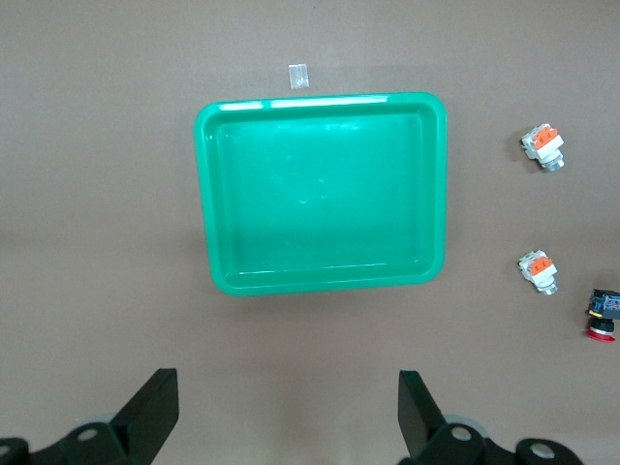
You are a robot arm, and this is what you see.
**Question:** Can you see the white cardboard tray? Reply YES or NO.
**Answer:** NO

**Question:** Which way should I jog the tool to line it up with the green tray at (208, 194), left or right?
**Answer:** left

